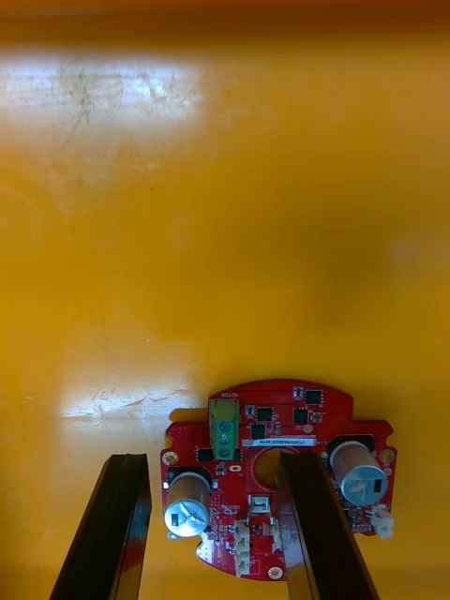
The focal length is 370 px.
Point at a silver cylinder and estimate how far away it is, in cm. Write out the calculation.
Location: (187, 502)
Edge pixels: (166, 504), (209, 504)
Apparent size = 209 - 166 = 43 px
Real size: about 1.6 cm
Distance = focal length * real size / apparent size = 370 * 1.6 / 43 = 13.8 cm
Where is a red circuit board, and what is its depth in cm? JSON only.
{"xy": [330, 415], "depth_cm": 13.7}
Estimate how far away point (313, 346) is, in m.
0.131
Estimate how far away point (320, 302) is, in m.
0.125
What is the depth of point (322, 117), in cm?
10.5
